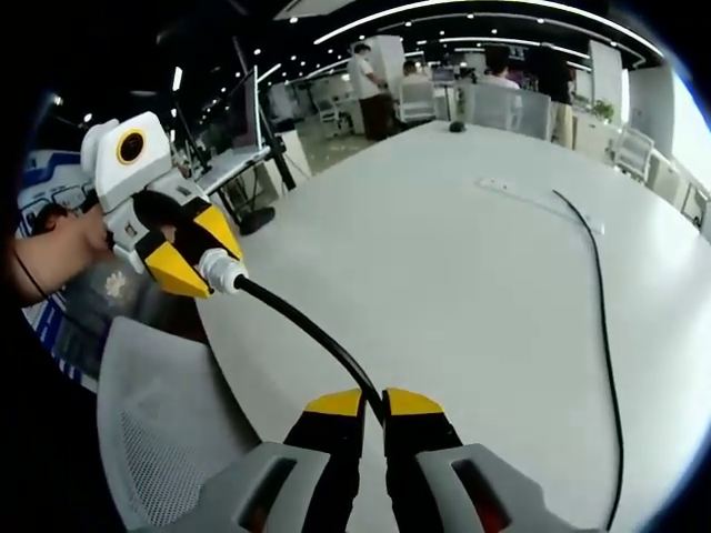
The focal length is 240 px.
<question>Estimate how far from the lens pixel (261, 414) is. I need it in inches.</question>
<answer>8.6 in</answer>
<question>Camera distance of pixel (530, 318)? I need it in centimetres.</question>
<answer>22.6 cm</answer>
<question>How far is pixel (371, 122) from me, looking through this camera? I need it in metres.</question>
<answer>3.108 m</answer>
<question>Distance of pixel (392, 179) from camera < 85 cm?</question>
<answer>yes</answer>
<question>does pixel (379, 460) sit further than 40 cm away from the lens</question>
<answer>no</answer>
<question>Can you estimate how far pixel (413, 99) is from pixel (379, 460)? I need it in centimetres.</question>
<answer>330.6 cm</answer>
